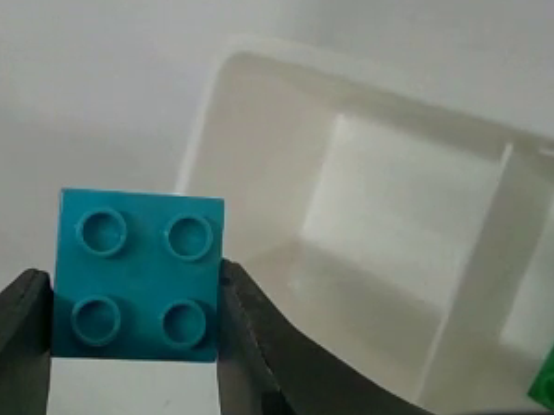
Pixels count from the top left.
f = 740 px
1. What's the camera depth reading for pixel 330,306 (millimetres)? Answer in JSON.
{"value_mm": 267}
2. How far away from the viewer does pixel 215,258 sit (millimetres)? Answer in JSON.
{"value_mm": 142}
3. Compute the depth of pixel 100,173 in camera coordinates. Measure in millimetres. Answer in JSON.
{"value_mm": 364}
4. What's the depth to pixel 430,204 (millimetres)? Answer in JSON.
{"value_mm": 243}
